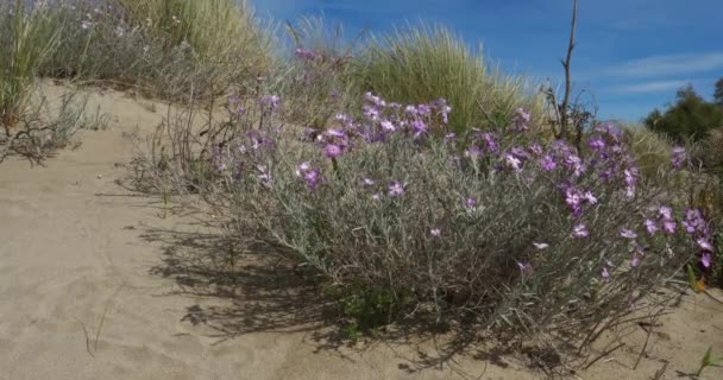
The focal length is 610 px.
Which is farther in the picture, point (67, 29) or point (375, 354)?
point (67, 29)

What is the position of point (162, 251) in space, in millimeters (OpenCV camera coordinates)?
(-974, 299, 2965)

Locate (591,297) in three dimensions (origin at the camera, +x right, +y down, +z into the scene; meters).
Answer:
(0.93, 0.43, 2.45)

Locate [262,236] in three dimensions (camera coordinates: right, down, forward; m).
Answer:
(-0.47, 0.22, 2.90)

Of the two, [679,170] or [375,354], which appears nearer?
[375,354]

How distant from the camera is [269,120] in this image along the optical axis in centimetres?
359

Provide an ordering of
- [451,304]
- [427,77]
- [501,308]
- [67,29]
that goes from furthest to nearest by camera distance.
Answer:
[427,77], [67,29], [451,304], [501,308]

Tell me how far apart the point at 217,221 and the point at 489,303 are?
1.68 m

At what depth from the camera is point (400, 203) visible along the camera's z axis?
225 centimetres

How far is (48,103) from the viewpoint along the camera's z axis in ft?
16.0

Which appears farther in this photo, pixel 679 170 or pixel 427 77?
pixel 427 77

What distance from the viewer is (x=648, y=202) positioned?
234 centimetres

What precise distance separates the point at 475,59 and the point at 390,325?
6.63 meters

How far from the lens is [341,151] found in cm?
259

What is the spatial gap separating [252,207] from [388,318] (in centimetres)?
88

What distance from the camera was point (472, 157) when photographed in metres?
2.47

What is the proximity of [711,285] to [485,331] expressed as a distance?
5.51 feet

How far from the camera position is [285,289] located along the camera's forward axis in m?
2.65

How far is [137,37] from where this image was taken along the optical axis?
669 cm

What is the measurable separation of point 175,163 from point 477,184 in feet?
7.67

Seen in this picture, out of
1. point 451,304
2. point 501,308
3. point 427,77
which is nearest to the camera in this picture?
point 501,308

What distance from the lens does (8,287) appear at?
99.6 inches

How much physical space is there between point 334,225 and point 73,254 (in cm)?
134
